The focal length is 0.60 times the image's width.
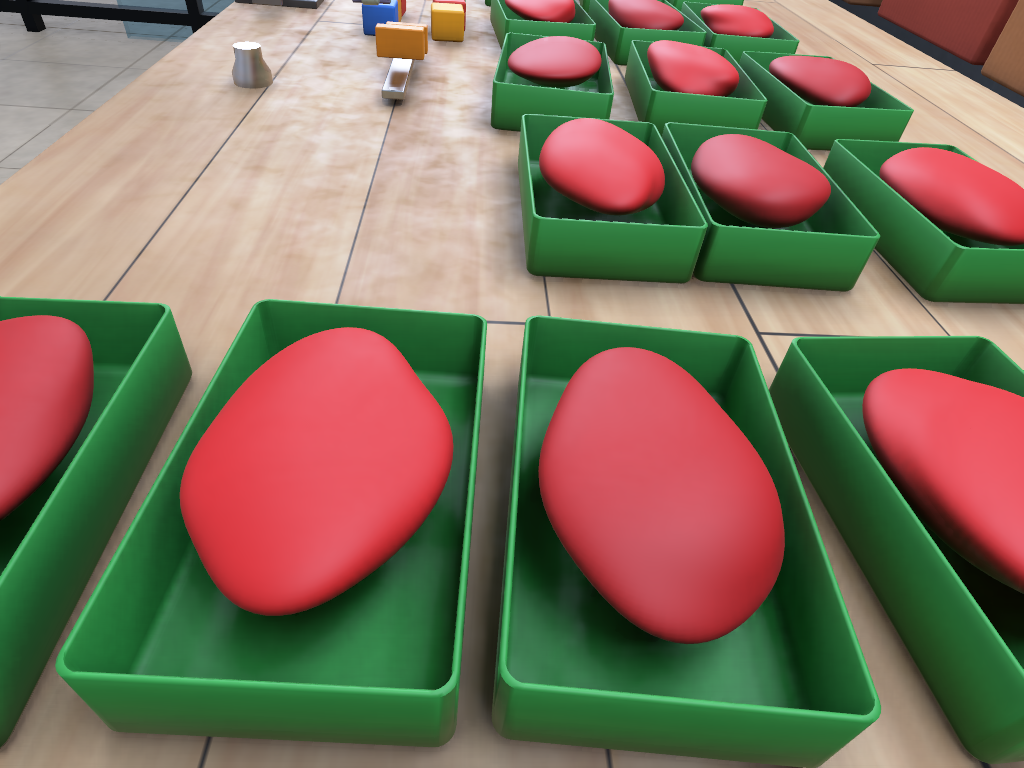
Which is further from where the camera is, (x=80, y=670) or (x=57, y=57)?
(x=57, y=57)

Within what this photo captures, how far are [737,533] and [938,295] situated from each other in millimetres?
375

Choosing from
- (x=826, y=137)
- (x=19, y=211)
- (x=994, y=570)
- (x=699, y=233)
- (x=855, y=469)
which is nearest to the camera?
(x=994, y=570)

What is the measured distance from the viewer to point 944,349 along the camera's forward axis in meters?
0.38

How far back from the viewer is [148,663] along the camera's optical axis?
248mm

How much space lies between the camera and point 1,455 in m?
0.25

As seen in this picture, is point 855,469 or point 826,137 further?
point 826,137

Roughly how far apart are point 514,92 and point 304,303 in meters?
0.43

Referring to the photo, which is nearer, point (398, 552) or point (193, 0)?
point (398, 552)

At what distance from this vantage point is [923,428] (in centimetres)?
29.9

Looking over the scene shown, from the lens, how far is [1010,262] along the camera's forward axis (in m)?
0.48

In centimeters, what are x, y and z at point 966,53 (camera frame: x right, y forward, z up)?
(79.5, 110.1, 57.8)

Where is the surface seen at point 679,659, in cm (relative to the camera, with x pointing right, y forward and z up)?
(7.1, 26.7, -11.7)

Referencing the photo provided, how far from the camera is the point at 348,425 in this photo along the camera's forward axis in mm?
265

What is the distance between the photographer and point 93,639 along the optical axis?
21.8cm

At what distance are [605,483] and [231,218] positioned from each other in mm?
410

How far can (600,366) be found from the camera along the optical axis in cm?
31.7

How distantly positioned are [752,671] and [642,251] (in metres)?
0.30

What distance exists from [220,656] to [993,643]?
0.977 ft

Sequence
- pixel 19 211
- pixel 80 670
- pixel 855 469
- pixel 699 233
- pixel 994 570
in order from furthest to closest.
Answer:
pixel 19 211 → pixel 699 233 → pixel 855 469 → pixel 994 570 → pixel 80 670

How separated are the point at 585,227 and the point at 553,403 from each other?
0.15 m

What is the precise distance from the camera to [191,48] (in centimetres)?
82.6

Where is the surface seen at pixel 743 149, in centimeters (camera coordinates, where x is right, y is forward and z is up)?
(19.8, 53.9, 20.1)
